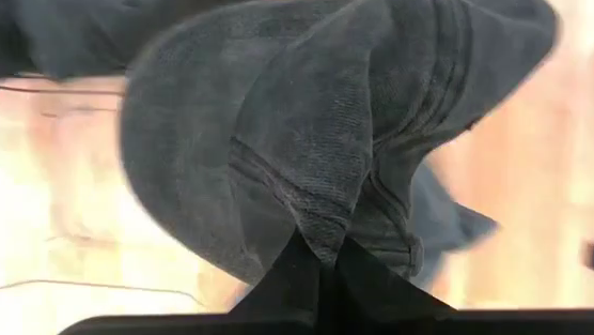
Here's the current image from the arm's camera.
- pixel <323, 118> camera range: 4 inches
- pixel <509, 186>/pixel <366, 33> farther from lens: pixel <509, 186>
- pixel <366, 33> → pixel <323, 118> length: 1 inch
